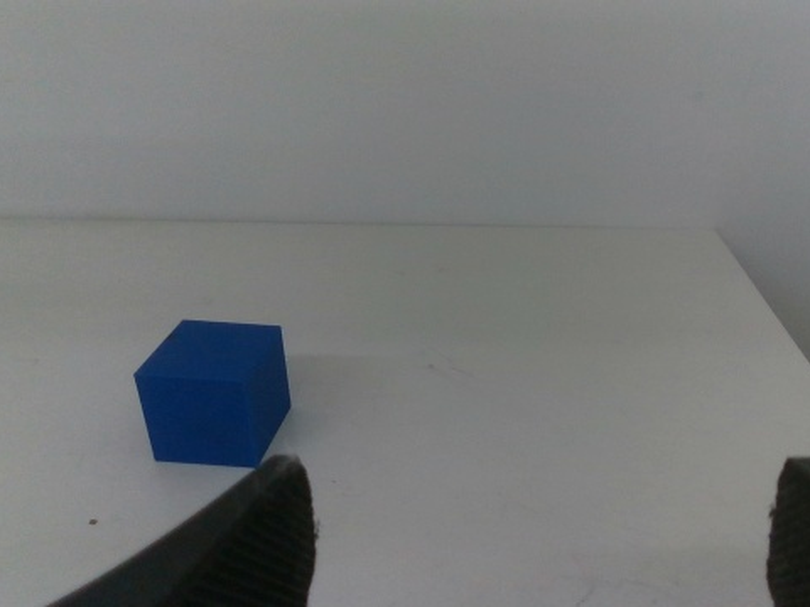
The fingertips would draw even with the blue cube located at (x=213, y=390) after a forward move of 21 centimetres.
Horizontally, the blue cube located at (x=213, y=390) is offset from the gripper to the left.
